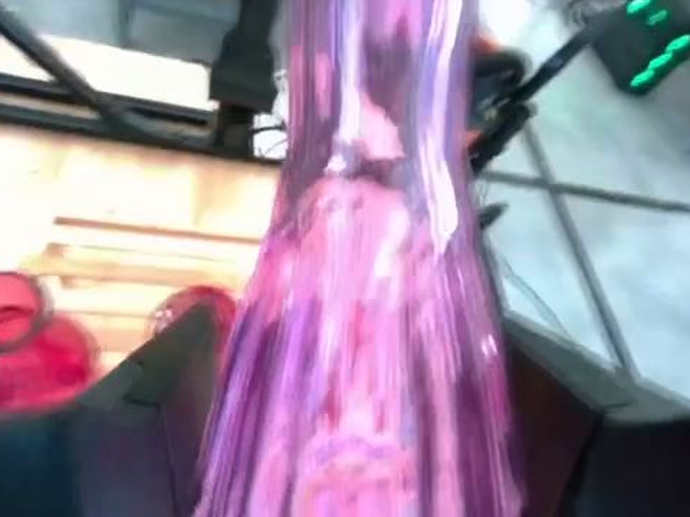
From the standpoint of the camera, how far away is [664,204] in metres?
2.52

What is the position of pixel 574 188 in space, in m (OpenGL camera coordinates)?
(1.098, 0.337, -2.342)

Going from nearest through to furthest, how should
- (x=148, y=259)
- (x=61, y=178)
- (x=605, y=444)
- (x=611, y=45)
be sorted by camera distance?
(x=605, y=444) → (x=148, y=259) → (x=61, y=178) → (x=611, y=45)

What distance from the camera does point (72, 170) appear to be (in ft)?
1.81

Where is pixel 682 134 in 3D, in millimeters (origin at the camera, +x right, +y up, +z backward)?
(2018, 749, -2969)

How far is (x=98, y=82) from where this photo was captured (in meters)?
0.63

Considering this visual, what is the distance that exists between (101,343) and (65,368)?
6.8 centimetres

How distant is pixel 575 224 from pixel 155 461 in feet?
7.87

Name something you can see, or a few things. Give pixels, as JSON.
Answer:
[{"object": "pink vase", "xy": [370, 273]}]

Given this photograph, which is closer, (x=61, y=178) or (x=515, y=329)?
(x=515, y=329)

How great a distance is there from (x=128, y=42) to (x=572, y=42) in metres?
1.64

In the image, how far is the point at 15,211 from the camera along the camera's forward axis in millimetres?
500

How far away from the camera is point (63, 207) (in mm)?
524

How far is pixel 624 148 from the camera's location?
268.5 centimetres

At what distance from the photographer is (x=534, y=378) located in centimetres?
8.1

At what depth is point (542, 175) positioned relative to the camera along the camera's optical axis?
2316 millimetres

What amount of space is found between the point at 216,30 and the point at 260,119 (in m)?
1.69

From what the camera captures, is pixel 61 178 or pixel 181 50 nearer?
pixel 61 178
